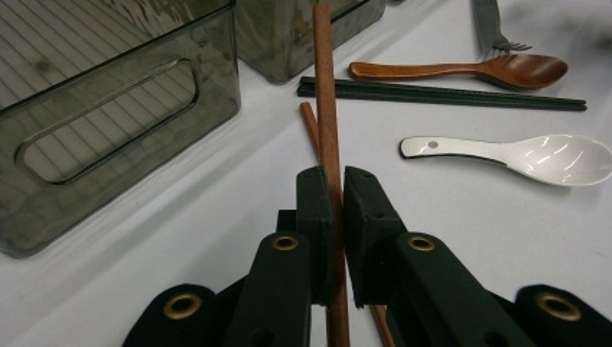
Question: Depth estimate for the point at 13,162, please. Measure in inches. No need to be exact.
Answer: 5 in

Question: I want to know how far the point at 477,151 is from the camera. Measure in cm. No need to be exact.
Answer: 21 cm

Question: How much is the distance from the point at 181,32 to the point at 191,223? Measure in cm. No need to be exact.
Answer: 10 cm

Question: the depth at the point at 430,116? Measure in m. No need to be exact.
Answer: 0.24 m

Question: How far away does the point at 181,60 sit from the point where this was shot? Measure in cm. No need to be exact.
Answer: 15 cm

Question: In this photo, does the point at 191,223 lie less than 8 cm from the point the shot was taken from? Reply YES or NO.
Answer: NO

